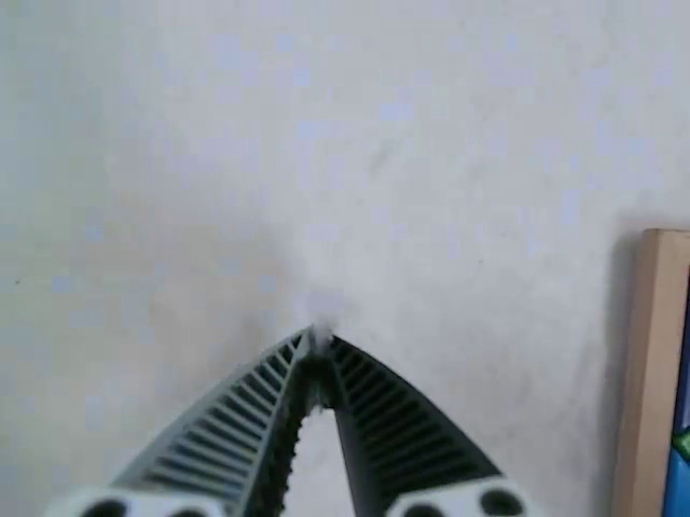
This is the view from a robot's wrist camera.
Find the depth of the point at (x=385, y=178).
14.4 cm.

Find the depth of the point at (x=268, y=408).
9.8 cm.

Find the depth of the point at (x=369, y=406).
10.2 cm.

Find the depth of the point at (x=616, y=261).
14.2 cm.

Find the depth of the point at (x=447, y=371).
14.5 cm.

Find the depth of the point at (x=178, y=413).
14.9 cm.

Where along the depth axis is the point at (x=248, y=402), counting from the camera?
10.0 cm.

